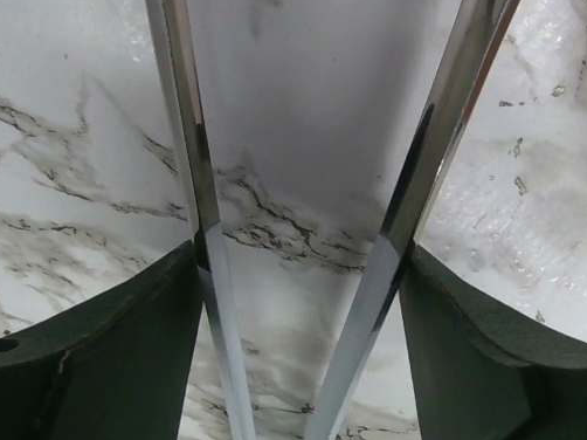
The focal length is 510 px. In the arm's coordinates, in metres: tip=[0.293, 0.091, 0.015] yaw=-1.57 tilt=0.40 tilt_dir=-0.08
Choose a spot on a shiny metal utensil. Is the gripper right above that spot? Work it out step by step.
Shiny metal utensil: at (470, 40)
Where the gripper would land: (300, 245)
Offset right in the picture ≈ 0.041 m
Offset up in the picture ≈ 0.061 m
Picture right, in the arm's axes = (cos(yaw), sin(yaw)) = (cos(-1.57), sin(-1.57)) = (0.001, -1.000)
Picture up, in the arm's axes = (-sin(yaw), cos(yaw)) = (1.000, 0.001)
Move = offset right * picture right + offset up * picture up = 0.041 * (0.001, -1.000) + 0.061 * (1.000, 0.001) = (0.061, -0.041) m
Target = tip + move = (0.293, 0.091) + (0.061, -0.041) = (0.354, 0.050) m
Length of the move = sqrt(0.061^2 + (-0.041)^2) = 0.073 m
Lined up (within 0.02 m)? 0.073 >= 0.02, so no
